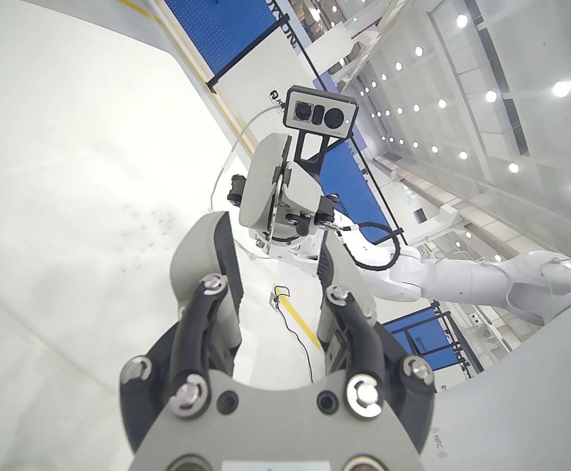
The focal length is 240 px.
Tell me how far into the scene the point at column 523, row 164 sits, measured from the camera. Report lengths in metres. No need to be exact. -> about 3.98 metres
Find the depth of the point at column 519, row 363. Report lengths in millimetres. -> about 319 millimetres
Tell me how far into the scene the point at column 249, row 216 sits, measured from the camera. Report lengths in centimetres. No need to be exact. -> about 15 centimetres
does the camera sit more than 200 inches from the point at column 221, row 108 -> no
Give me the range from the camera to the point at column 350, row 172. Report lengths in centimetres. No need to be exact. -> about 305 centimetres
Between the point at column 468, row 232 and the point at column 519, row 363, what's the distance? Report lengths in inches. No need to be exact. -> about 258 inches
